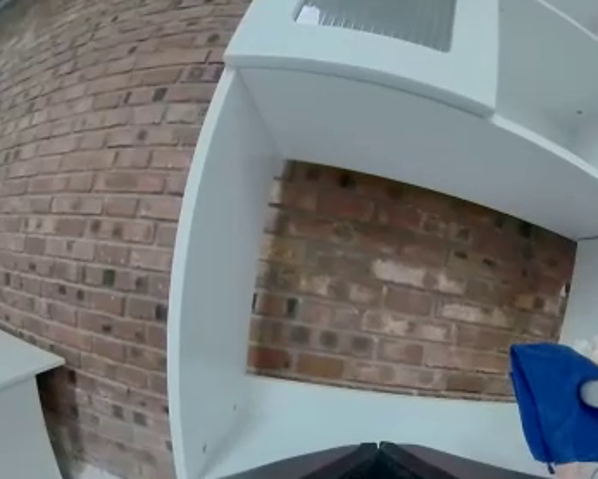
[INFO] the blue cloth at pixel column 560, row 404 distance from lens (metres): 0.120
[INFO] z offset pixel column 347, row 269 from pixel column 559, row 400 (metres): 0.429
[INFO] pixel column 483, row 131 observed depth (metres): 0.272
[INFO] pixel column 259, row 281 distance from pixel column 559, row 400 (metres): 0.550
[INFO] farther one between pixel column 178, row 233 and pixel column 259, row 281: pixel column 259, row 281
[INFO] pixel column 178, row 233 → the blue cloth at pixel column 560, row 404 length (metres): 0.409
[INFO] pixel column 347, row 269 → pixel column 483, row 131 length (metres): 0.367
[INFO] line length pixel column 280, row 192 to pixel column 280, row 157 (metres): 0.090
